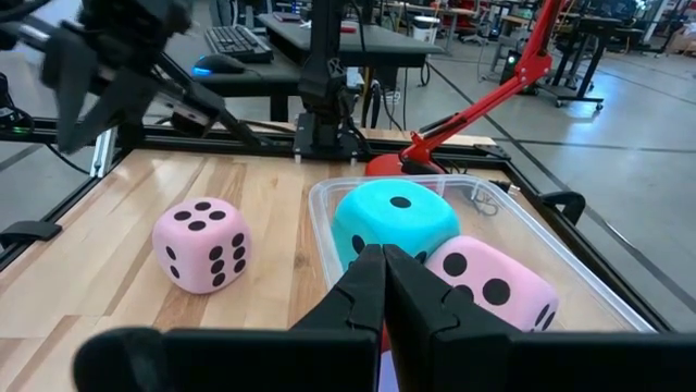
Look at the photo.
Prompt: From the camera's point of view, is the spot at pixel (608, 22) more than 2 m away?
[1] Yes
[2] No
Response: [1] Yes

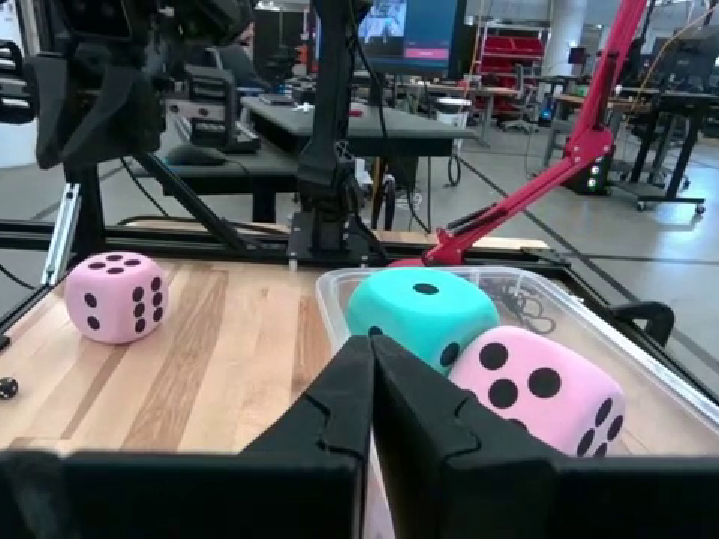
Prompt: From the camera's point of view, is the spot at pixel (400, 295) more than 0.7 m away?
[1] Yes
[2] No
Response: [2] No

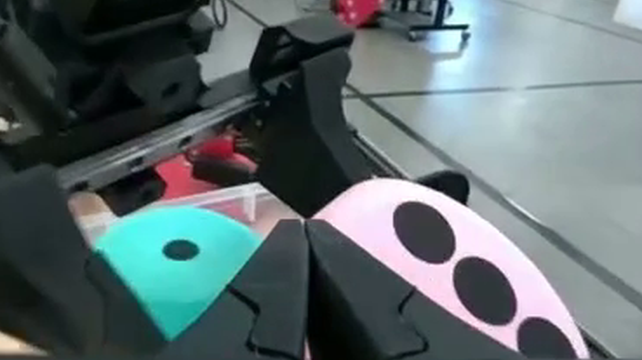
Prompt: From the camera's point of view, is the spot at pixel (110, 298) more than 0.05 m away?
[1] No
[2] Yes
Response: [2] Yes

